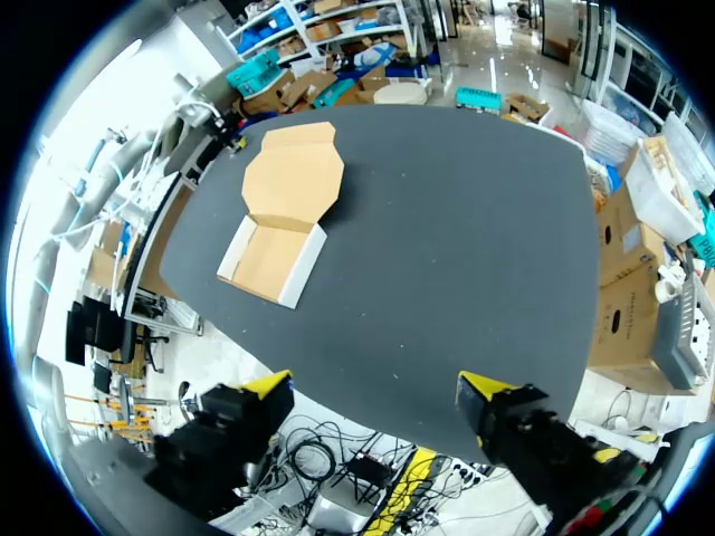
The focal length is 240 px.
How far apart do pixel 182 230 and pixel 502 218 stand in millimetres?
918

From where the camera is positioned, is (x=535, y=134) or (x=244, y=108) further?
(x=244, y=108)

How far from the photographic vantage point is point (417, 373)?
0.982 feet

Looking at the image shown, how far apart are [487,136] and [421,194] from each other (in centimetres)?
23.4

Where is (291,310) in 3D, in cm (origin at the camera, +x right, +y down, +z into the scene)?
(-13.9, 4.3, 37.9)

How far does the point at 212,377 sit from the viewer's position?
4.237 ft

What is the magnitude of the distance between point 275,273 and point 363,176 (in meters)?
0.252

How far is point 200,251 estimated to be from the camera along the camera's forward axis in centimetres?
51.9

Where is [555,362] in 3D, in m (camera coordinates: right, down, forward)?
(0.262, 0.110, 0.247)

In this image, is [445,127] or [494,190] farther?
[445,127]

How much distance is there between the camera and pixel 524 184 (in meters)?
0.337

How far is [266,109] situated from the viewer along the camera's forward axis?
1462mm

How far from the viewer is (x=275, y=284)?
0.402 m

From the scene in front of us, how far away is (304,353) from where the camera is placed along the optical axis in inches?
13.78

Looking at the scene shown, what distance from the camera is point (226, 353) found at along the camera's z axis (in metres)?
1.303

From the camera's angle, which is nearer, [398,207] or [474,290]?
[474,290]

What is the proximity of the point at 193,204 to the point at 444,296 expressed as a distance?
865mm

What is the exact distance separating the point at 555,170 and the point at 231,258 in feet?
2.299

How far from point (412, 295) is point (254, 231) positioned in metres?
0.368

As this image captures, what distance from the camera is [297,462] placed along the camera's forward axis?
85.8 centimetres

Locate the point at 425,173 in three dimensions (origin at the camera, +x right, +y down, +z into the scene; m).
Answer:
(0.097, -0.209, 0.394)

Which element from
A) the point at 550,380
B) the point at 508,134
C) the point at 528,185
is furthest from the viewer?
the point at 508,134

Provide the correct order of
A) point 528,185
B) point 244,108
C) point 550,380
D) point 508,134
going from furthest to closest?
point 244,108
point 508,134
point 528,185
point 550,380
